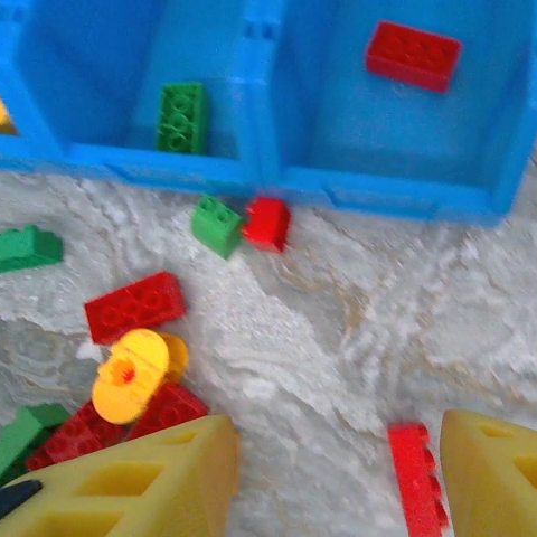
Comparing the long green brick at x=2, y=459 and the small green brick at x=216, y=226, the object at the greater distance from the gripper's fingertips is the long green brick.
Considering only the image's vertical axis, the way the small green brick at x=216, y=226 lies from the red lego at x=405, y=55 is down.
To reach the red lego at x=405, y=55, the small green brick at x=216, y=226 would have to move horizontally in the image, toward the right.
